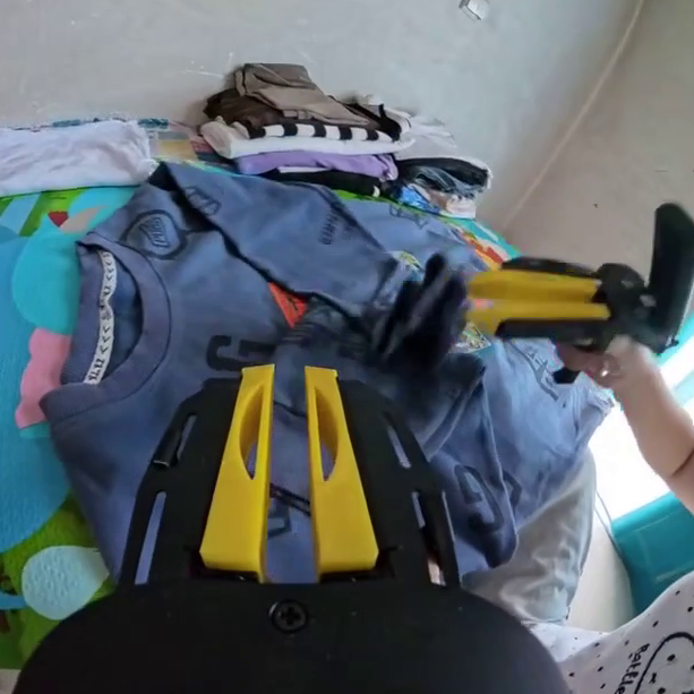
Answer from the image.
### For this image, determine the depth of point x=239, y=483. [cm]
Around 7 centimeters.

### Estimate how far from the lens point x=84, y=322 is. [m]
Around 0.20 meters.

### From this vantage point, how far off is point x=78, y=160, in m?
Around 0.33 meters.

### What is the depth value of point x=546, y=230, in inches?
Around 60 inches.

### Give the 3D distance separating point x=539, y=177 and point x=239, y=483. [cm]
Around 203 centimeters.

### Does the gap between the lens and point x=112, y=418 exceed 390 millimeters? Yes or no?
No.

